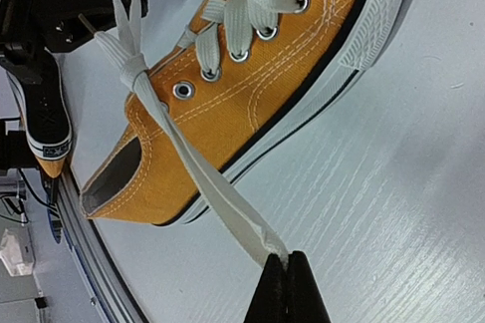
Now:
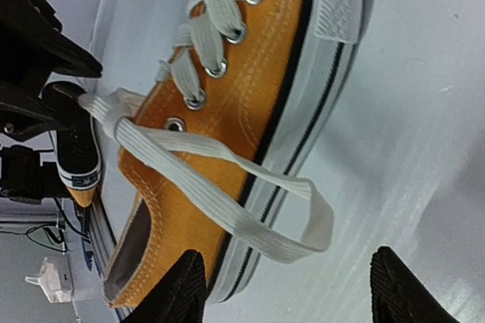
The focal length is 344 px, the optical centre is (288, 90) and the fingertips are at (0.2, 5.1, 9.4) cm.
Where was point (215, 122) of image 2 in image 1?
[224, 98]
